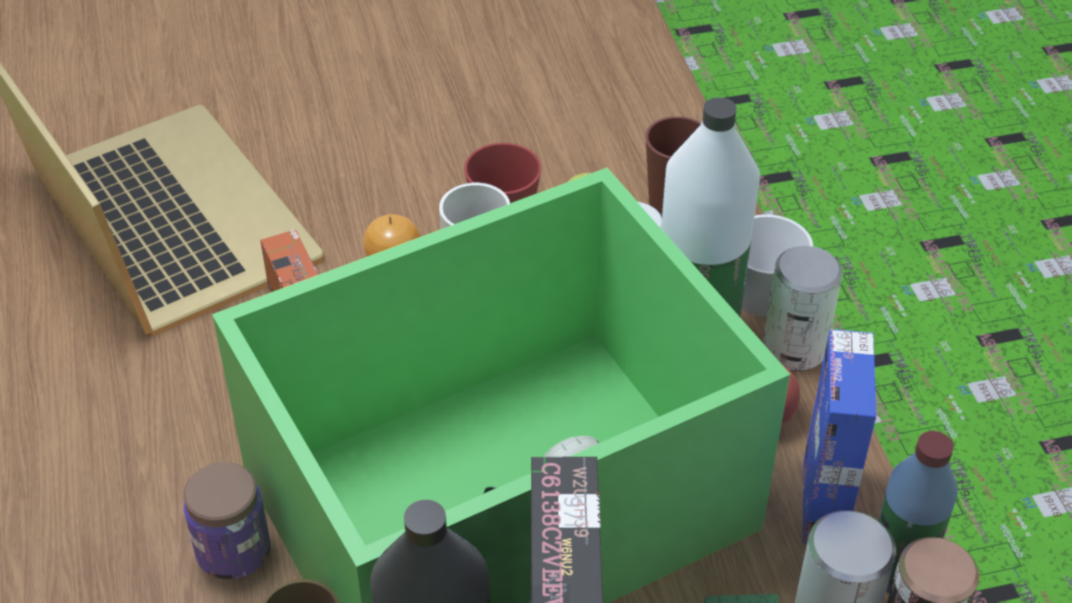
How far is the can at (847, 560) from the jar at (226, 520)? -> Approximately 1.8 feet
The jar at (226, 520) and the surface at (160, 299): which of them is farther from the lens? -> The surface at (160, 299)
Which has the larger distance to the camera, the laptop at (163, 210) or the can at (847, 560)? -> The laptop
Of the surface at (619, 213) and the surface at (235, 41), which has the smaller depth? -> The surface at (619, 213)
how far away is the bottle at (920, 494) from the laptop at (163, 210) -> Approximately 2.9 feet
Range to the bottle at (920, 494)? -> Approximately 4.5 feet
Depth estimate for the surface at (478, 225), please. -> Approximately 4.8 feet
